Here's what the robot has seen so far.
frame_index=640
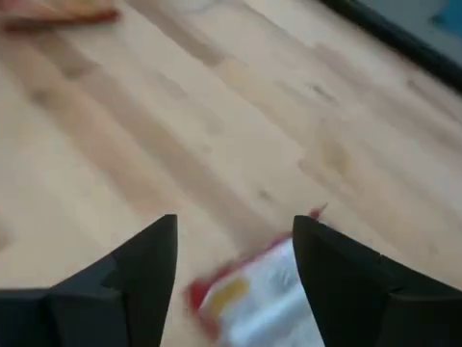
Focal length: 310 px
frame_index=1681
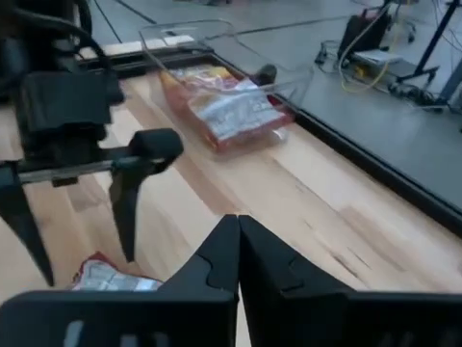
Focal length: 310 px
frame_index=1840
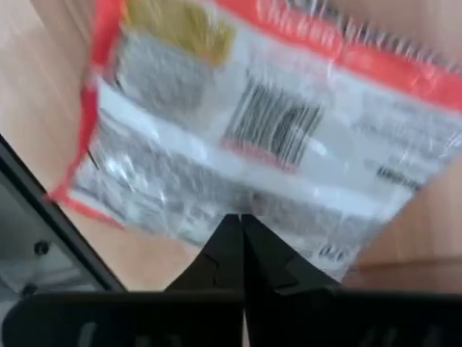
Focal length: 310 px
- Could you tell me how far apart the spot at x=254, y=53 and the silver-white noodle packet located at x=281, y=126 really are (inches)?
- Around 1.0 in.
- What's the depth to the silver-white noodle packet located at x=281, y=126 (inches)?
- Around 4.1 in.
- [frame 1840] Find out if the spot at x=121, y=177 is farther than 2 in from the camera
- Yes.
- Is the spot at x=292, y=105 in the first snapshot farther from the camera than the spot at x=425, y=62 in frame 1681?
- No.
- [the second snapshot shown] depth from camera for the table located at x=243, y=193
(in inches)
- Around 15.7 in.
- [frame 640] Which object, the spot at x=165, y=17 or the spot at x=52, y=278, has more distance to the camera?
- The spot at x=165, y=17.
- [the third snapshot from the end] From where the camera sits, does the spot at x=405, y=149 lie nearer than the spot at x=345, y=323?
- No.
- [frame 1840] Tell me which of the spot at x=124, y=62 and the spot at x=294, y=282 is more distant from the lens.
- The spot at x=124, y=62.
